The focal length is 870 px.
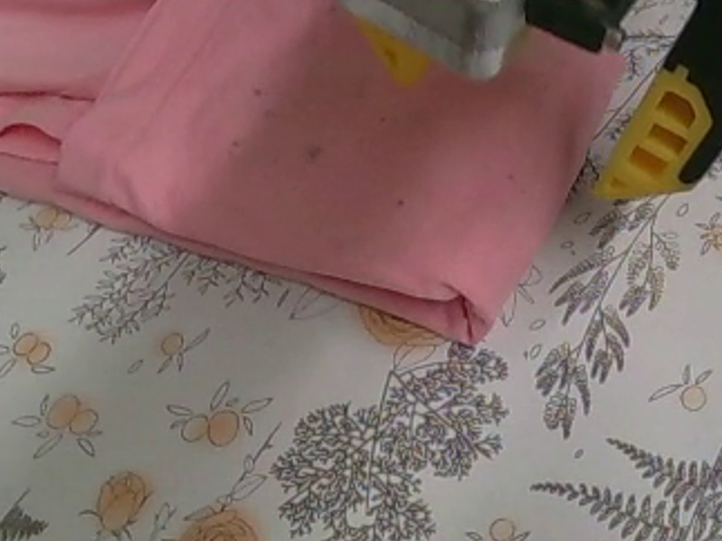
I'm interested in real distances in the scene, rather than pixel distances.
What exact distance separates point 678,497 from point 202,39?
0.887 ft

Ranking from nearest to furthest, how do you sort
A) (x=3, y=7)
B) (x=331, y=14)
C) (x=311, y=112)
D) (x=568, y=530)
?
(x=568, y=530) → (x=311, y=112) → (x=331, y=14) → (x=3, y=7)

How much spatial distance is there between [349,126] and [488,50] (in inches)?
7.05

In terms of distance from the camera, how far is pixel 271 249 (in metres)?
0.330

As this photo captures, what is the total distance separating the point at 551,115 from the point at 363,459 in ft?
0.466

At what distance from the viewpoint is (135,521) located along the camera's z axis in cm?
29.3

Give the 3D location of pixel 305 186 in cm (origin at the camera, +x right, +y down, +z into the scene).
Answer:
(-2.0, -3.2, 33.5)

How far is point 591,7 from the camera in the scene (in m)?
0.162

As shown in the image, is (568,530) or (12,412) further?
(12,412)

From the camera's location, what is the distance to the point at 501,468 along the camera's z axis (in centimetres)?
26.9

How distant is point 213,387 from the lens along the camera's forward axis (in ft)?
1.031

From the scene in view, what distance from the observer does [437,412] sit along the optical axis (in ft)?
0.939

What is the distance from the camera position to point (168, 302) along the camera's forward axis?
0.341 metres

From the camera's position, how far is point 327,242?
317 mm

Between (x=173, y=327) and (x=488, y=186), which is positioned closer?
(x=488, y=186)

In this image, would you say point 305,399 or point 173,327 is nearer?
point 305,399

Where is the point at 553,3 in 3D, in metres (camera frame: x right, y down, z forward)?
(0.035, -0.049, 0.156)

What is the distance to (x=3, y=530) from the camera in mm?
304

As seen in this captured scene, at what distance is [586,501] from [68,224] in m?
0.239

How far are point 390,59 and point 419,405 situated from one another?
0.112 m

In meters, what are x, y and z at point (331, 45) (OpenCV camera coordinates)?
(-0.011, -0.094, 0.370)

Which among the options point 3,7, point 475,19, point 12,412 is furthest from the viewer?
point 3,7

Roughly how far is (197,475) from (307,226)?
0.094m
